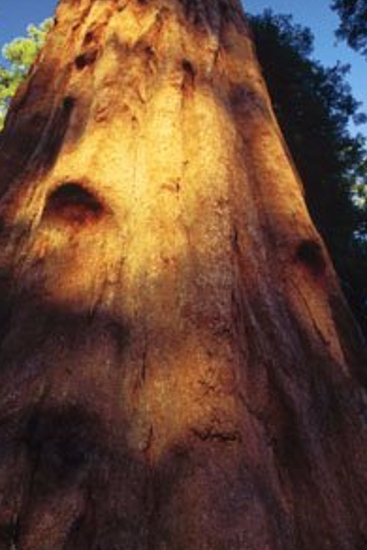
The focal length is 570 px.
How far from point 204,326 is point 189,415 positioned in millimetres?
246

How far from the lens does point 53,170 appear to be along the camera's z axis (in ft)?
6.47

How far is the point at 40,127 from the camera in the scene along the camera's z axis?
2557mm

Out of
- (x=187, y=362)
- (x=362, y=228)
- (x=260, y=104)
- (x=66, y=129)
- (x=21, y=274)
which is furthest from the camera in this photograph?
(x=362, y=228)

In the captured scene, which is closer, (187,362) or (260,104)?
(187,362)

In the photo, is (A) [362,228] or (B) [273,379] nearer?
(B) [273,379]

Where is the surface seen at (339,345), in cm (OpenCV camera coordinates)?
(50, 22, 194)

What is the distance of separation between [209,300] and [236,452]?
0.41 metres

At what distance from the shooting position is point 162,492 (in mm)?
1273

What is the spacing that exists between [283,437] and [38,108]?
1.88 meters

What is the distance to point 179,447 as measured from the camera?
1319 mm

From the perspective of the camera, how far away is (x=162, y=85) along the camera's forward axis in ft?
7.28

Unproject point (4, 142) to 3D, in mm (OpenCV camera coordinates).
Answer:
(-826, -612, 2506)

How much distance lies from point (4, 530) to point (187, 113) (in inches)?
60.5

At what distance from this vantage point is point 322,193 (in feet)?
38.2

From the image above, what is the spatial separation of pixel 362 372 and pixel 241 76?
1.52 metres

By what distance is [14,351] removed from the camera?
1.53 meters

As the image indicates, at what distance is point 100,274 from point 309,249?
2.71ft

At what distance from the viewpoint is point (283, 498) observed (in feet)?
4.78

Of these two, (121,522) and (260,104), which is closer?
(121,522)

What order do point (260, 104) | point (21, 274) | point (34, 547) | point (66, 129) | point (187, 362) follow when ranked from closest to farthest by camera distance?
point (34, 547) → point (187, 362) → point (21, 274) → point (66, 129) → point (260, 104)

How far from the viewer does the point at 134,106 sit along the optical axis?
2.11 metres

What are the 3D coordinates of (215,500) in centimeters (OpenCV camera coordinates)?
(6, 44, 122)
